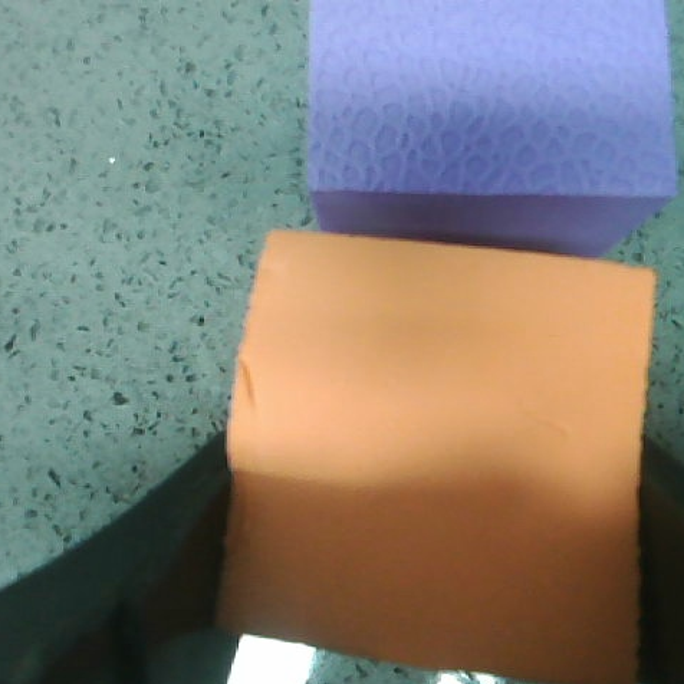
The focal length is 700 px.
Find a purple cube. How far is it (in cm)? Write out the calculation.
Pixel: (497, 122)
Opposite edges: (309, 127), (671, 127)
Size in the image = 671 - 309 = 362 px
True size ~ 5.9 cm
Distance from the camera = focal length * true size / size in the image = 700 * 5.9 / 362 = 11.4 cm
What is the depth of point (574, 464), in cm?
9.8
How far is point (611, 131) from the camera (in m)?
0.116
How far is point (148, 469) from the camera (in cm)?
16.0
